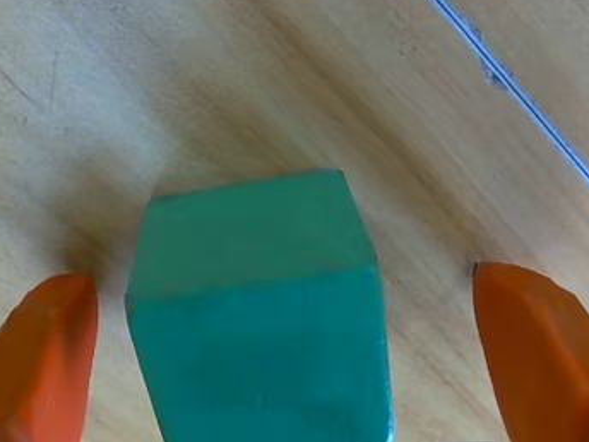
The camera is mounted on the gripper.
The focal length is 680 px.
**Question:** Compare pixel [156, 274] with pixel [495, 266]: which one is closer to the camera?
**Answer:** pixel [156, 274]

**Question:** Depth estimate for pixel [434, 129], please.
**Answer:** about 5.4 inches

**Question:** Find out if the cube located at [261, 317] is farther than 10 inches from the camera
(Y/N)
**Answer:** N

**Question:** From the cube located at [261, 317], how far is pixel [33, 149]?
**Answer:** about 2.4 inches

**Question:** How far off is pixel [483, 290] from whoever took this picture?
**Answer:** about 5.5 inches

**Question:** Estimate depth: pixel [120, 161].
**Answer:** about 5.3 inches

**Question:** Please determine how far apart pixel [156, 274] and pixel [120, 161] are.
**Answer:** about 1.4 inches

**Question:** How distant is pixel [495, 266] from pixel [483, 290]?
**Answer:** about 0.3 inches

